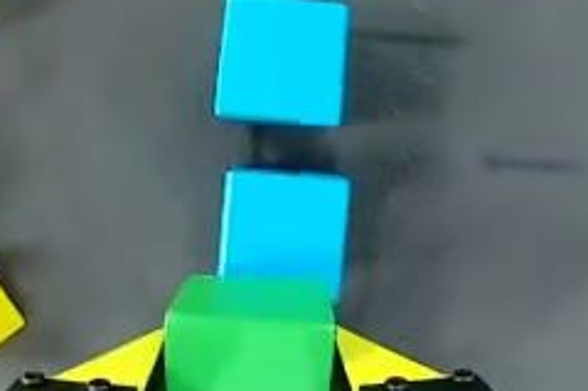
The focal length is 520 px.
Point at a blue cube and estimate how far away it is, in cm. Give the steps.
Pixel: (286, 43)
Opposite edges: (220, 55), (343, 64)
Size in pixels = sqrt((343 - 220)^2 + (64 - 55)^2) = 123 px
Real size ≈ 2.9 cm
Depth = focal length * real size / size in pixels = 520 * 2.9 / 123 = 12.3 cm
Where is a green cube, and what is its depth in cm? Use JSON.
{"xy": [247, 343], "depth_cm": 8.6}
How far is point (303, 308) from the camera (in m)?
0.094
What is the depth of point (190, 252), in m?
0.151
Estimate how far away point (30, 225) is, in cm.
15.3
